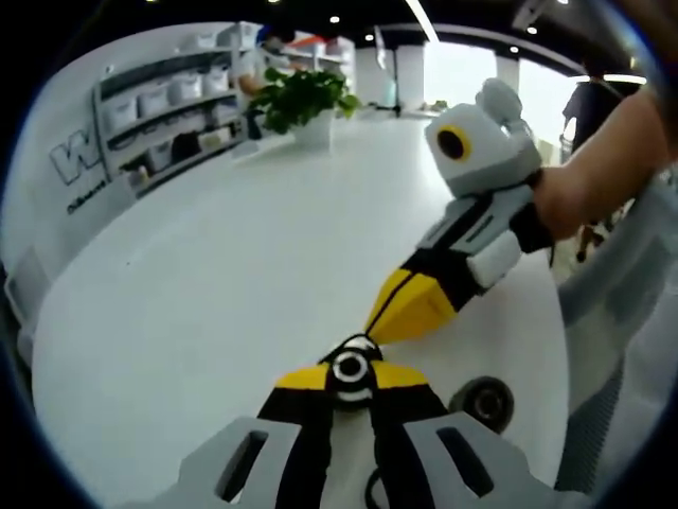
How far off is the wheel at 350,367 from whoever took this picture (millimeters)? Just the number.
121
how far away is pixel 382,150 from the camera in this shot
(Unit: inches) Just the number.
23.1
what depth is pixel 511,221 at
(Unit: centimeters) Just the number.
9.6
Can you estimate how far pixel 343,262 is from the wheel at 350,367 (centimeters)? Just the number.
12.0
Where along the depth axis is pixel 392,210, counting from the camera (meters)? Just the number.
0.299
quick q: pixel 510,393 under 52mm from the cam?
no
